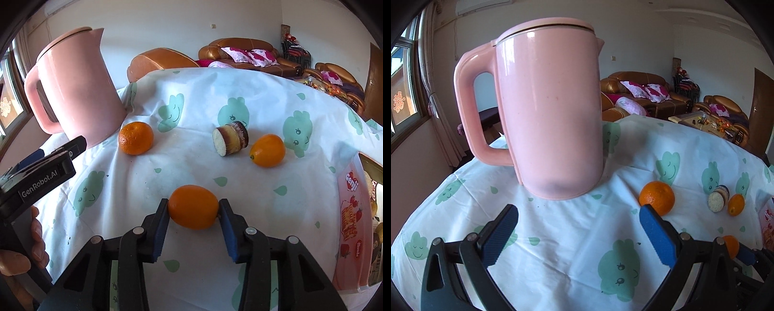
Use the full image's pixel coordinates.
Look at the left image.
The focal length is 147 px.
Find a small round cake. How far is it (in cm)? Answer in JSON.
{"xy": [229, 141], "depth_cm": 14.5}
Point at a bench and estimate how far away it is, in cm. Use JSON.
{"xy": [263, 100], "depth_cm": 17.1}
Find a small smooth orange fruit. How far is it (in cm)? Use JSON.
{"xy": [192, 207], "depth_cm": 10.1}
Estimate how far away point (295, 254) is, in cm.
4.9
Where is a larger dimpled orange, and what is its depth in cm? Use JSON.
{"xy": [136, 141], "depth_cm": 16.6}
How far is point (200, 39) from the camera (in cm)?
178.0
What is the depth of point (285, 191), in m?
0.123
